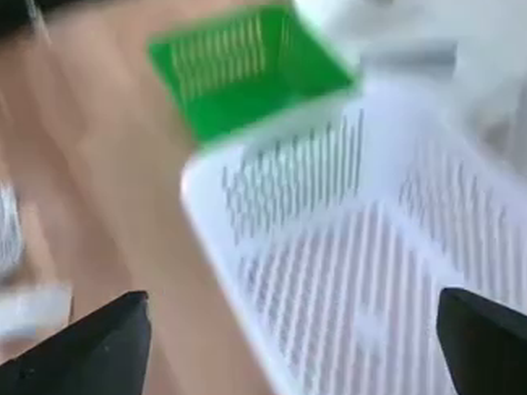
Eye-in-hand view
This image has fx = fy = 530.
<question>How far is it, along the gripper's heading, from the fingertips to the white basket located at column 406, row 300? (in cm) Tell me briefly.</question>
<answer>About 18.0 cm along the axis.</answer>
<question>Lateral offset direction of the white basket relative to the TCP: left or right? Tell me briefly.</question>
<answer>Confirmed: right.</answer>
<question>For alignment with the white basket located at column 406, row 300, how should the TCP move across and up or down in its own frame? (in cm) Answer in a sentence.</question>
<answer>Shift 8.1 cm right and 10.0 cm down.</answer>
